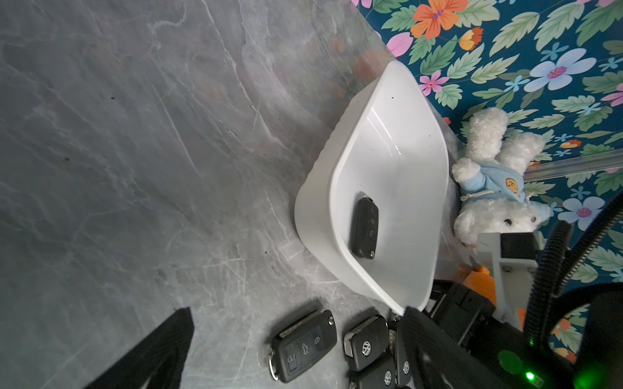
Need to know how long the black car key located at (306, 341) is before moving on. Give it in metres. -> roughly 0.065 metres
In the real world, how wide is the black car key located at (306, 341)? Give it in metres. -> roughly 0.036 metres
